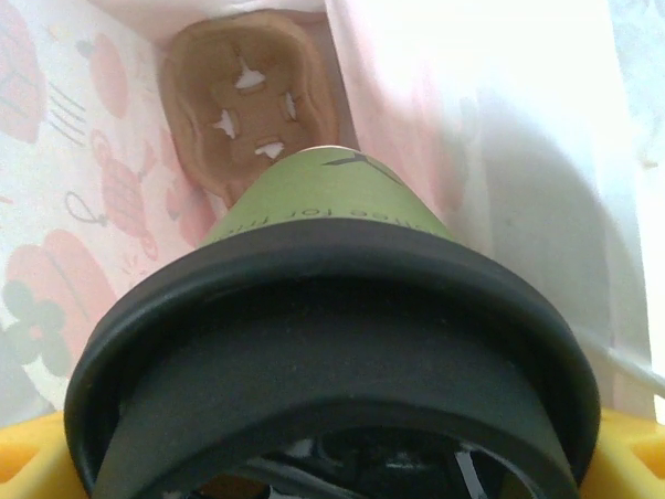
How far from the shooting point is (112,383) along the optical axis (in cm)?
6.6

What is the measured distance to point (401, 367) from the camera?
54mm

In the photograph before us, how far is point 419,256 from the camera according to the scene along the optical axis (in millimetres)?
57

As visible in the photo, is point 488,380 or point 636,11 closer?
point 488,380

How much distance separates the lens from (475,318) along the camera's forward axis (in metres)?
0.065

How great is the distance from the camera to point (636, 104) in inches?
11.87

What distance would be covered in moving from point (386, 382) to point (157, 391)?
32 mm

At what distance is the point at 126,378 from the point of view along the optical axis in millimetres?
67

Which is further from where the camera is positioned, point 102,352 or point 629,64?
point 629,64

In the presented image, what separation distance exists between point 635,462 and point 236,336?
60mm

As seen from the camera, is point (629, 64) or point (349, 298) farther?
point (629, 64)

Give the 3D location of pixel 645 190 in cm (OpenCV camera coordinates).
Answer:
(22.8, -4.3, 31.4)

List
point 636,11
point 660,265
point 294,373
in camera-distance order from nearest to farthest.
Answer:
point 294,373 < point 636,11 < point 660,265

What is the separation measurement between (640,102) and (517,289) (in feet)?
1.063

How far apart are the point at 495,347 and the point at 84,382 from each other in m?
0.060

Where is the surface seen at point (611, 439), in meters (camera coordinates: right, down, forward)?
(0.045, 0.031, 0.069)

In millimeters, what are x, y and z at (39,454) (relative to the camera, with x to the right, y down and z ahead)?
(-45, 32, 66)

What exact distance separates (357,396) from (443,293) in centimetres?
2.0

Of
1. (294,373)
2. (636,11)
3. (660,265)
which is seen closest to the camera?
(294,373)

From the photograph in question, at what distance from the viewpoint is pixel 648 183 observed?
1.025 feet

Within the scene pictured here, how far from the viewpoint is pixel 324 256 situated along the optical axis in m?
0.057

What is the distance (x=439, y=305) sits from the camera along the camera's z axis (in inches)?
2.49

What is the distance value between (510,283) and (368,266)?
0.021 metres
